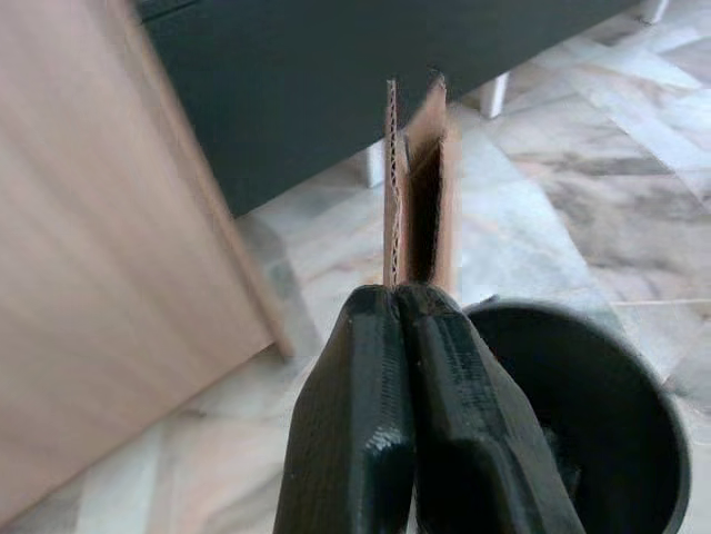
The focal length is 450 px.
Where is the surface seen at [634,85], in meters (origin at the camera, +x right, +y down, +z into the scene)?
(0.717, -0.467, 1.159)

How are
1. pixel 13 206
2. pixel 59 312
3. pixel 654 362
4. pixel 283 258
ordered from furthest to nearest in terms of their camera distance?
pixel 283 258 > pixel 654 362 > pixel 59 312 > pixel 13 206

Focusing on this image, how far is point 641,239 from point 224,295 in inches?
31.66

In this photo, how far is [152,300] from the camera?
500 mm

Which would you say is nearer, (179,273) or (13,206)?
(13,206)

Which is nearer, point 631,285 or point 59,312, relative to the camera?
point 59,312

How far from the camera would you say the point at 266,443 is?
0.74 m

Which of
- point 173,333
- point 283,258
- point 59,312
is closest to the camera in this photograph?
point 59,312

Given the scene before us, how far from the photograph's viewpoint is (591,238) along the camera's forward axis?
0.90 m

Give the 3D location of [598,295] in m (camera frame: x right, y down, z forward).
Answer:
(0.441, 0.055, 0.824)

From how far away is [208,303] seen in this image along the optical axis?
559 mm

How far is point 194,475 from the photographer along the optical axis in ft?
2.35

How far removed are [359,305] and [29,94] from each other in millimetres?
343

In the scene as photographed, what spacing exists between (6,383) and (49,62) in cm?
33.1

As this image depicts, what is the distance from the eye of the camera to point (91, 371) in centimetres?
51.4

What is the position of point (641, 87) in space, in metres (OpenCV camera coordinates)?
(0.730, -0.458, 1.151)

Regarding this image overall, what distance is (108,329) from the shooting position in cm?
48.9

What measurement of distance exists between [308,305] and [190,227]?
16.44 inches

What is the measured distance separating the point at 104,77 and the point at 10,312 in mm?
234

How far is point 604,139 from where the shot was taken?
3.456ft

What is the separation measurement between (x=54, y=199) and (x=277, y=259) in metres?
0.56

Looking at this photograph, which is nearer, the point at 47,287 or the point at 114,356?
the point at 47,287

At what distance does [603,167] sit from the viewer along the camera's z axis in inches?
39.56
